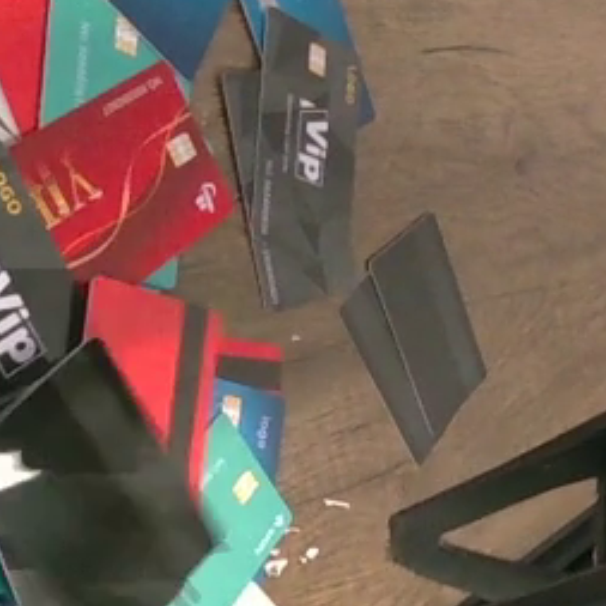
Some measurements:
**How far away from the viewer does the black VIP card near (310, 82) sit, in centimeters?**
Around 35.7 cm

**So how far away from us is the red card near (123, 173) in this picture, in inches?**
Around 11.5 in

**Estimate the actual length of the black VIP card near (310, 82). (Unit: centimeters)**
Around 10.5 cm

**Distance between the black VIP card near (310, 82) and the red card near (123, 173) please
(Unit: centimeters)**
Around 10.1 cm

